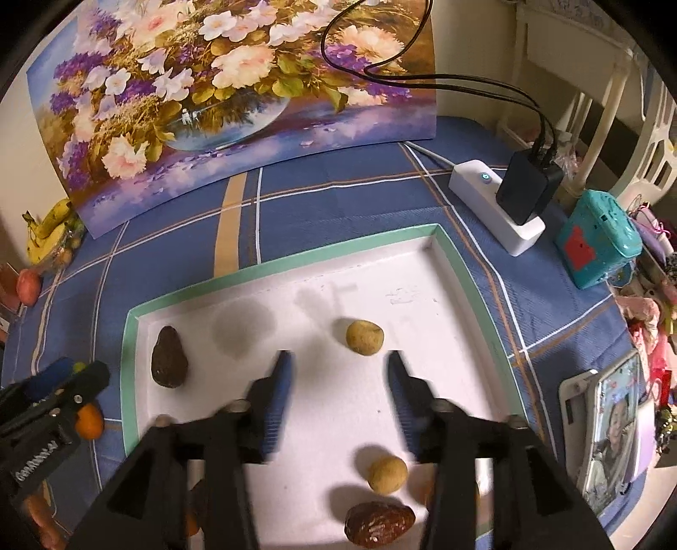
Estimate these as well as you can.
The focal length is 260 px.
After swapping the positions of the brown fruit located at 168,361 and the small yellow-brown speckled fruit located at 363,335 in an editor, which side of the small yellow-brown speckled fruit located at 363,335 is the brown fruit located at 168,361 on, right or left?
1. left
2. right
Answer:
2.
From the camera's view, does putting your hand on the right side of the brown fruit located at 168,361 and pushing move the brown fruit located at 168,361 toward the small yellow-brown speckled fruit located at 363,335?
1. no
2. yes
Answer:
1.
